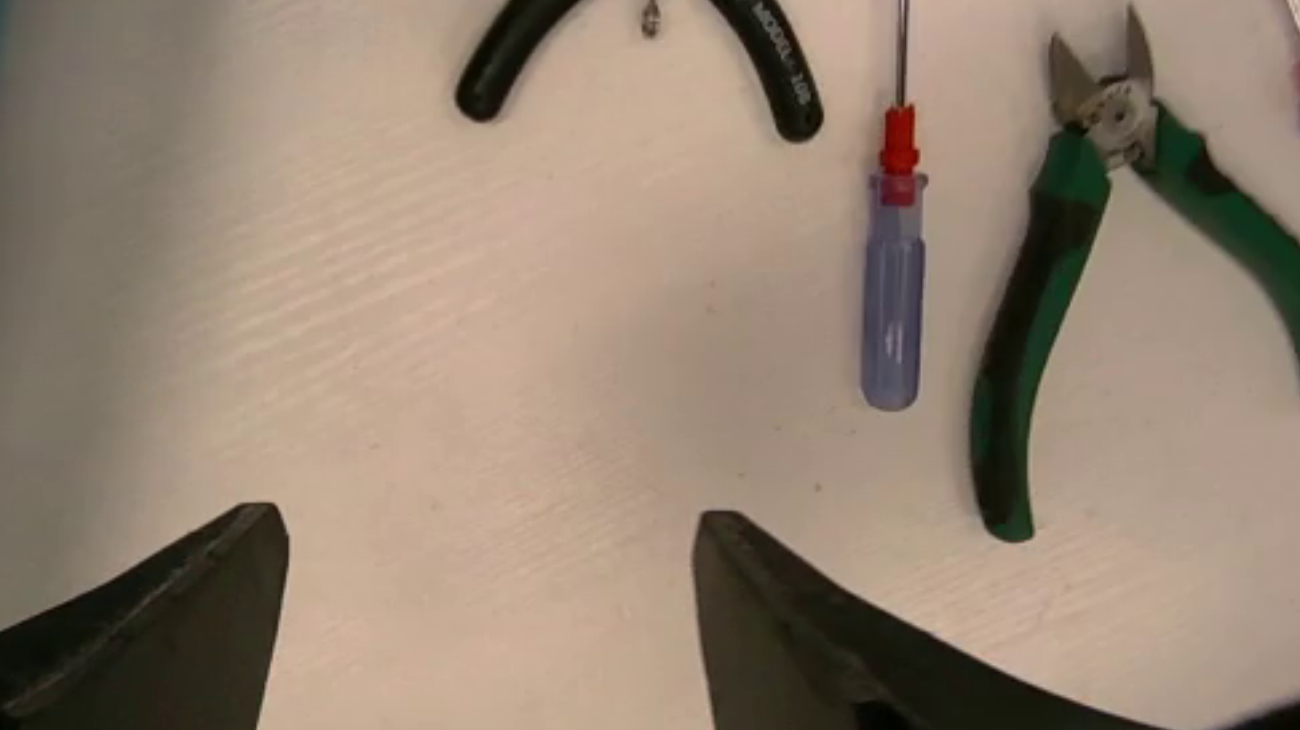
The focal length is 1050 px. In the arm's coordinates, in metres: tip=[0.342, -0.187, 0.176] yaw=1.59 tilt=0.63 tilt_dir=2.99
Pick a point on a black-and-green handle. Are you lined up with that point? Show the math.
Black-and-green handle: pixel (1073, 188)
Where the gripper would land if lowered vertically: (440, 331)
Error right in the image ~ 0.173 m
Error up in the image ~ 0.042 m
Image right, in the arm's axes = (cos(yaw), sin(yaw)) = (cos(1.59), sin(1.59)) = (-0.019, 1.000)
Image up, in the arm's axes = (-sin(yaw), cos(yaw)) = (-1.000, -0.019)
Move = error right * image right + error up * image up = 0.173 * (-0.019, 1.000) + 0.042 * (-1.000, -0.019) = (-0.045, 0.172) m
Target = tip + move = (0.342, -0.187) + (-0.045, 0.172) = (0.297, -0.015) m
Length of the move = sqrt((-0.045)**2 + 0.172**2) = 0.178 m
Lined up (within 0.02 m)? 0.178 >= 0.02, so no
